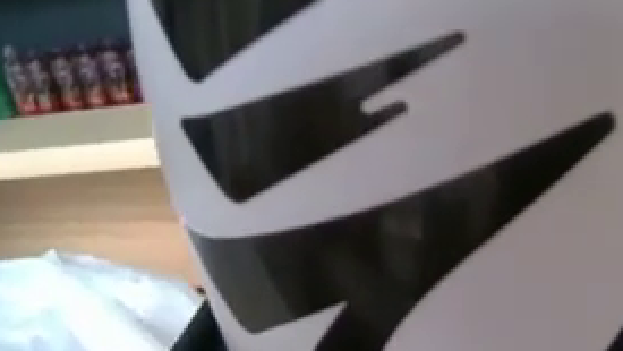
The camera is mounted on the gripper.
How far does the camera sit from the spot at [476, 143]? 0.054 meters
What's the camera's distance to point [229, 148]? 0.064 meters
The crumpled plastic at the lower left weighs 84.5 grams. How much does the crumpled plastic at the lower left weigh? 84.5 grams
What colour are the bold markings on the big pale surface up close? Black
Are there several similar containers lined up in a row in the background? Yes, several similar containers stand in a row.
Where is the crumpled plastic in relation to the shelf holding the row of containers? Below the shelf
